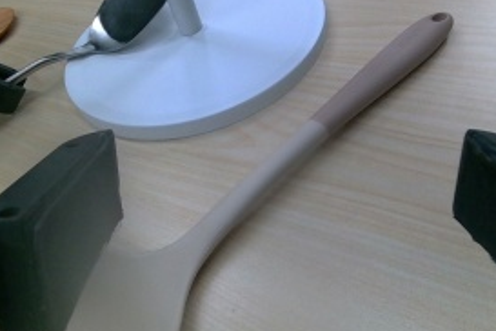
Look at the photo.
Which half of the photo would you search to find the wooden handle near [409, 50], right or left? Right
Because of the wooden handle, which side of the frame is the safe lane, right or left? Left
